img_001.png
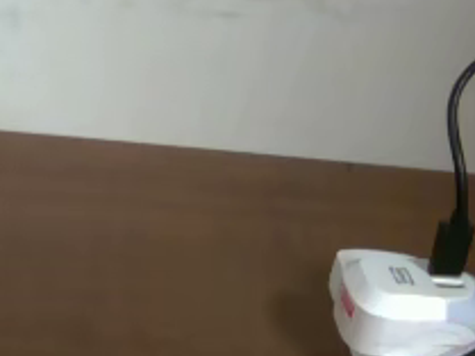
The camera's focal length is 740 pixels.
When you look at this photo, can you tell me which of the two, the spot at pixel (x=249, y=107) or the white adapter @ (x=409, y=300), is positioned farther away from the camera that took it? the spot at pixel (x=249, y=107)
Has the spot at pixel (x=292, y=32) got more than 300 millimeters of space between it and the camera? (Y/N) Y
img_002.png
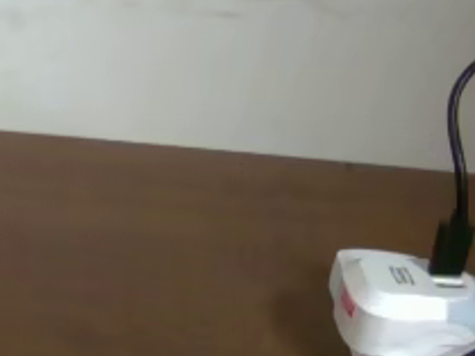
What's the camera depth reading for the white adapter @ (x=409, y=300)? roughly 369 millimeters
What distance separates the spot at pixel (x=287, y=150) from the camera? roughly 649 millimeters
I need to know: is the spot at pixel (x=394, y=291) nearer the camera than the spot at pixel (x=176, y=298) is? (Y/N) Y
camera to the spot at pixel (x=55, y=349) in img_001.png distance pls roughly 369 millimeters
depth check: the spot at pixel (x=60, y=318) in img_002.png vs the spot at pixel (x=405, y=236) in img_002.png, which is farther the spot at pixel (x=405, y=236) in img_002.png
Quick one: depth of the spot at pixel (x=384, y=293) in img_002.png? roughly 371 millimeters
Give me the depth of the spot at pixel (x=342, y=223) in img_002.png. roughly 554 millimeters
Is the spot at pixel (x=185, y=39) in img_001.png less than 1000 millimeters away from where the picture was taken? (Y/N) Y
